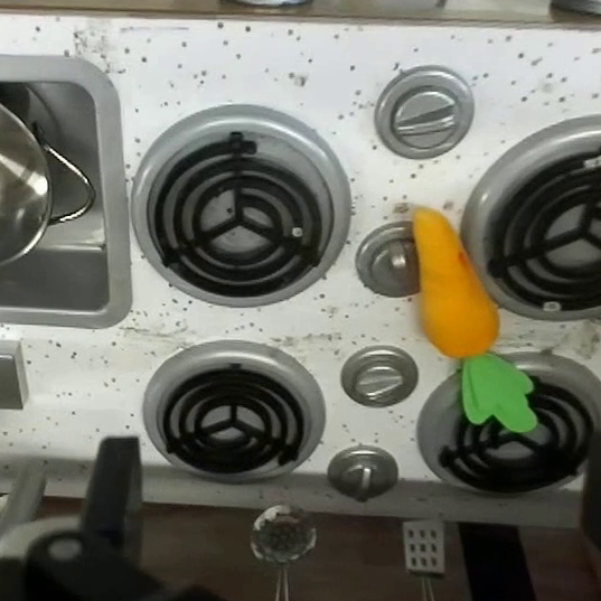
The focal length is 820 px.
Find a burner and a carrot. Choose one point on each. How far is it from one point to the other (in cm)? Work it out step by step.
Burner: pixel (232, 393), depth ≈ 57.9 cm
Carrot: pixel (456, 306), depth ≈ 49.1 cm
Difference in the image plane ≈ 14.4 cm
Depth difference = 57.9 - 49.1 = 8.8 cm
Distance = √(difference in the image plane² + depth difference²) = √(14.4² + 8.8²) = 16.9 cm
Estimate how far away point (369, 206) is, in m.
0.497
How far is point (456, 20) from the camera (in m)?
0.437
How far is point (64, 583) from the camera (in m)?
0.107
